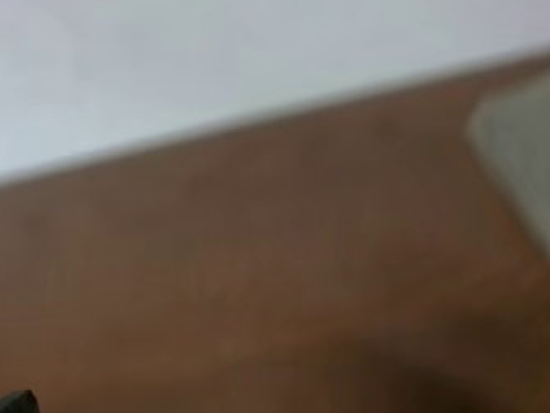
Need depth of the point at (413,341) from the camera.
14.9 inches
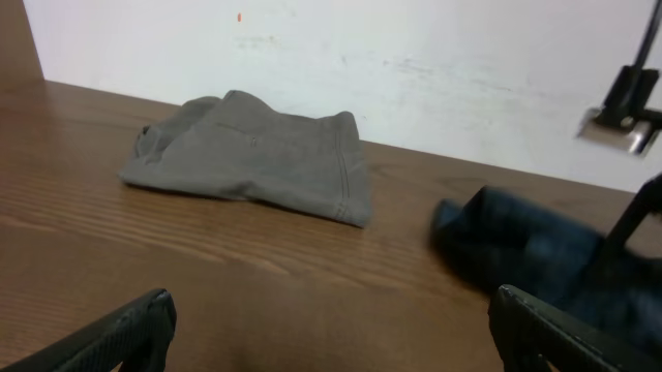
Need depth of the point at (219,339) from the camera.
9.9 inches
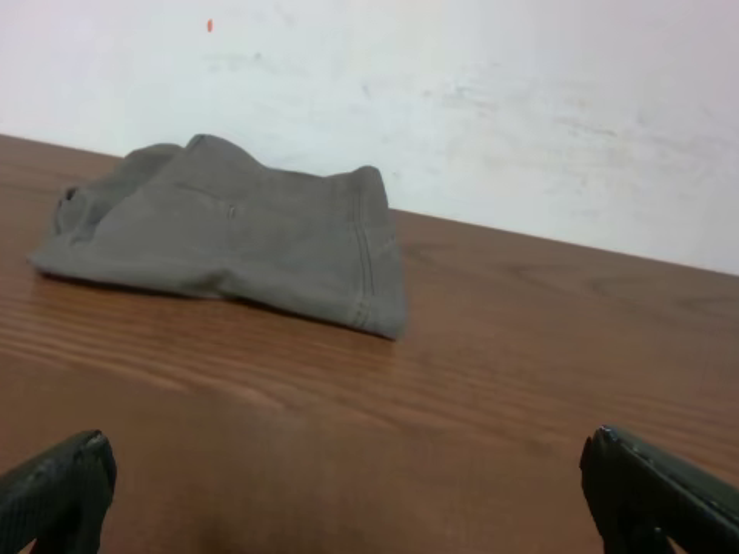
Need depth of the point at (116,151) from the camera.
23.1 inches
